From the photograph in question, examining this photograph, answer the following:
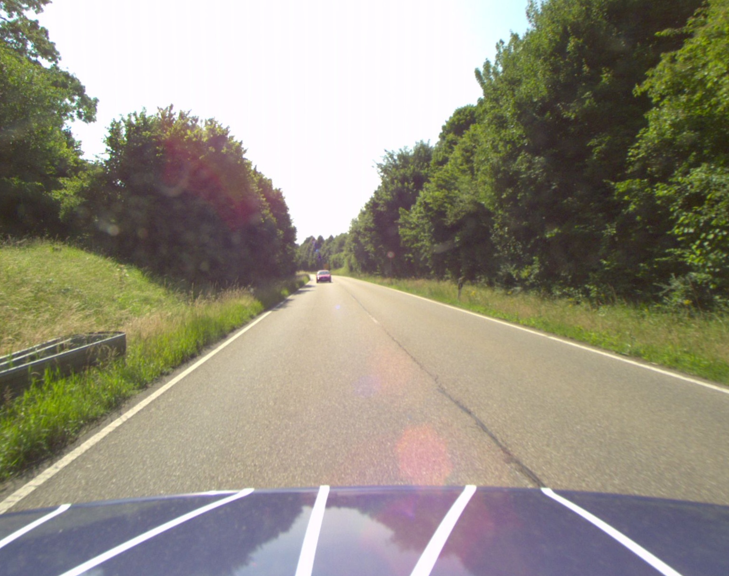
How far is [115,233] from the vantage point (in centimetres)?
1884

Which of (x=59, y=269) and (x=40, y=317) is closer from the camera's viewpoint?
(x=40, y=317)

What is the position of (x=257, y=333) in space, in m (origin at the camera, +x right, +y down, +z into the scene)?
(-2.92, 1.20, 11.34)

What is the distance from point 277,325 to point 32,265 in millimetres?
7657

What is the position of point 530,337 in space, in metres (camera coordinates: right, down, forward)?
(3.54, 1.05, 9.89)

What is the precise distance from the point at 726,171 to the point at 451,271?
16.9 m

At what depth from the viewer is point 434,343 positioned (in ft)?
30.7

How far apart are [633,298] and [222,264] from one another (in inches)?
708

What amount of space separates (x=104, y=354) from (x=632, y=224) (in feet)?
37.1

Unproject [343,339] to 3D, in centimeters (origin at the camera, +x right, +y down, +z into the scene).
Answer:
(-57, 118, 1018)

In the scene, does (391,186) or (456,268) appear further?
(391,186)

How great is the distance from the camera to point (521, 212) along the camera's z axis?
16760 millimetres

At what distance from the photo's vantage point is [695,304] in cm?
940

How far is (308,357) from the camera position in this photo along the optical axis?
8.15 meters

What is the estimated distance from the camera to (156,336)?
776 centimetres

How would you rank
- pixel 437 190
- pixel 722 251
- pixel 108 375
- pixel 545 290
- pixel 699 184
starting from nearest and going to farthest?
pixel 108 375, pixel 699 184, pixel 722 251, pixel 545 290, pixel 437 190

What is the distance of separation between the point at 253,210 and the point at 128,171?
24.3 feet

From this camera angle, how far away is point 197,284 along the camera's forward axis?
792 inches

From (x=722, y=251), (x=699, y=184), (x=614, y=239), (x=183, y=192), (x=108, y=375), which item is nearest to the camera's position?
(x=108, y=375)

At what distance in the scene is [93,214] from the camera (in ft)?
65.8

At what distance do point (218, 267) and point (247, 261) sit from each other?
23.0 feet

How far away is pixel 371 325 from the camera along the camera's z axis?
40.0ft
